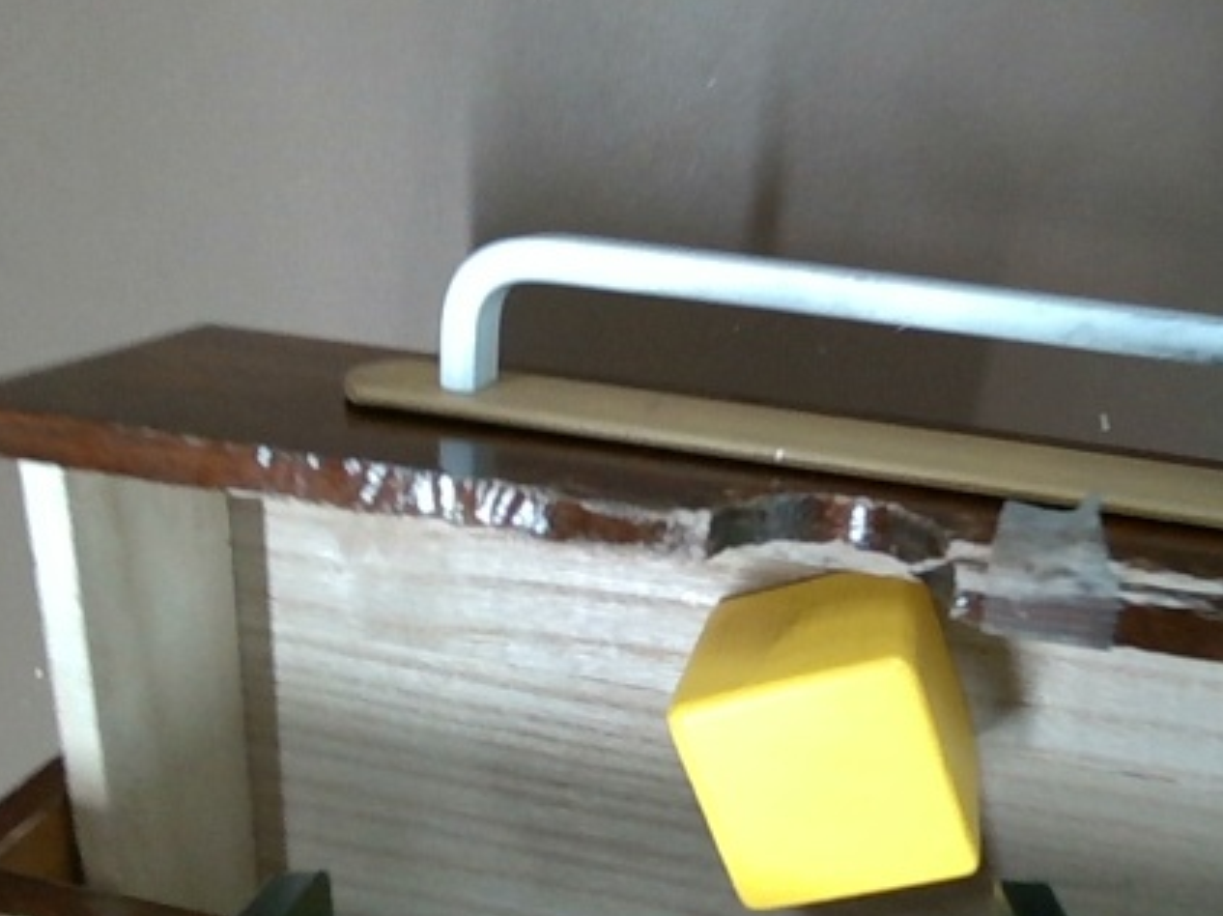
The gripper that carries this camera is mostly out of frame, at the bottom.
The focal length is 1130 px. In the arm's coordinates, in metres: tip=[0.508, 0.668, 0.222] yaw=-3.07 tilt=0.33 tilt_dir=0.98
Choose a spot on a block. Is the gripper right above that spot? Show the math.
Block: pixel (827, 743)
Spot straight below the gripper: (750, 701)
Offset right in the picture ~ 0.015 m
Offset up in the picture ~ -0.007 m
Picture right, in the arm's axes = (cos(yaw), sin(yaw)) = (cos(-3.07), sin(-3.07)) = (-0.997, -0.072)
Picture up, in the arm's axes = (-sin(yaw), cos(yaw)) = (0.072, -0.997)
Move = offset right * picture right + offset up * picture up = 0.015 * (-0.997, -0.072) + (-0.007) * (0.072, -0.997) = (-0.015, 0.006) m
Target = tip + move = (0.508, 0.668) + (-0.015, 0.006) = (0.493, 0.674) m
Length of the move = sqrt((-0.015)**2 + 0.006**2) = 0.016 m
Lined up (within 0.02 m)? 0.016 < 0.02, so yes
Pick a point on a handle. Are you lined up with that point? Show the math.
Handle: pixel (888, 308)
Spot straight below the gripper: (750, 701)
Offset right in the picture ~ 0.022 m
Offset up in the picture ~ 0.072 m
Picture right, in the arm's axes = (cos(yaw), sin(yaw)) = (cos(-3.07), sin(-3.07)) = (-0.997, -0.072)
Picture up, in the arm's axes = (-sin(yaw), cos(yaw)) = (0.072, -0.997)
Move = offset right * picture right + offset up * picture up = 0.022 * (-0.997, -0.072) + 0.072 * (0.072, -0.997) = (-0.017, -0.073) m
Target = tip + move = (0.508, 0.668) + (-0.017, -0.073) = (0.491, 0.595) m
Length of the move = sqrt((-0.017)**2 + (-0.073)**2) = 0.075 m
Lined up (within 0.02 m)? 0.075 >= 0.02, so no
